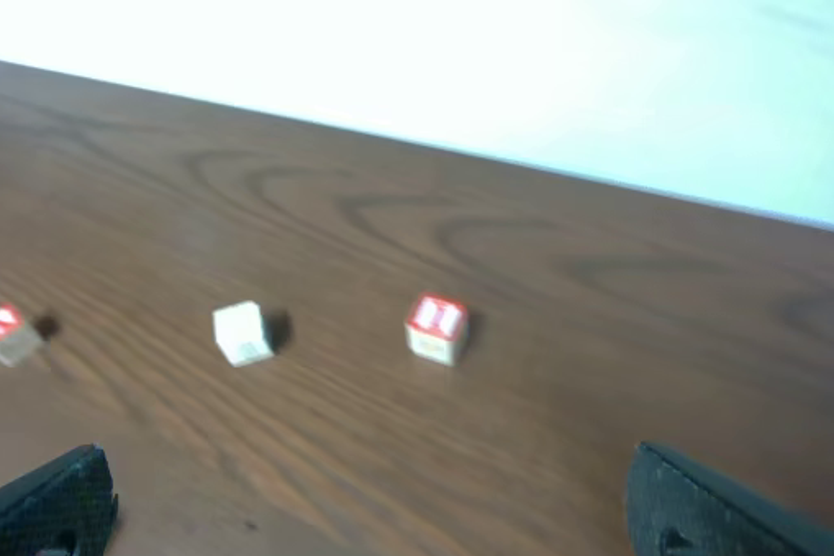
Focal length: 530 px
Q1. If the image is cropped to the columns between its left edge and the red-edged block at 7,335's center, is the cube at 436,322's center inside the crop?
A1. No.

Q2. If the cube at 436,322 were in the middle of the frame, which direction, left or right, would the camera turn to put the red-edged block at 7,335 there instead?
A2. Left.

